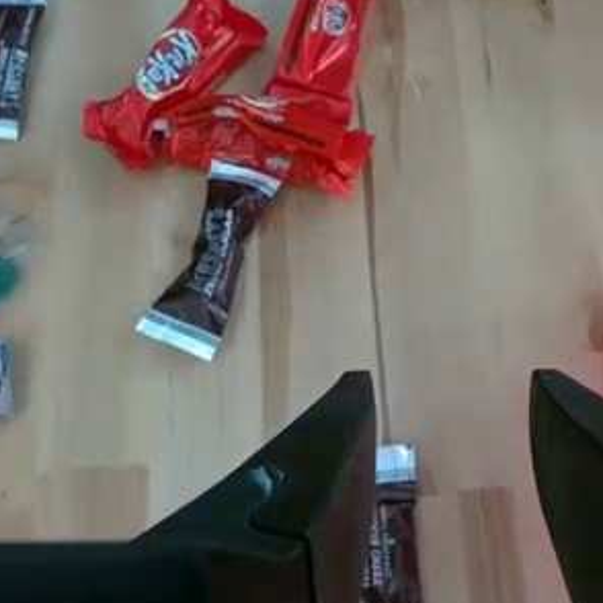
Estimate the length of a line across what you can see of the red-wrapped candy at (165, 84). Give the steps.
Real size ~ 7.9 cm
Endpoints: (109, 147), (235, 7)
Size in pixels = sqrt((235 - 109)**2 + (147 - 7)**2) = 188 px
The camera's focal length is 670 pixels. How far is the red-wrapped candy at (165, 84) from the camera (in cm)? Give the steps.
Depth = focal length * real size / size in pixels = 670 * 7.9 / 188 = 28.2 cm
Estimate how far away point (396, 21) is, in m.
0.290
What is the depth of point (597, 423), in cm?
8.4
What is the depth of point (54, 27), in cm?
30.3
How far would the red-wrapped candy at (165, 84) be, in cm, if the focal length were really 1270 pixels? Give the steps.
Depth = focal length * real size / size in pixels = 1270 * 7.9 / 188 = 53.4 cm
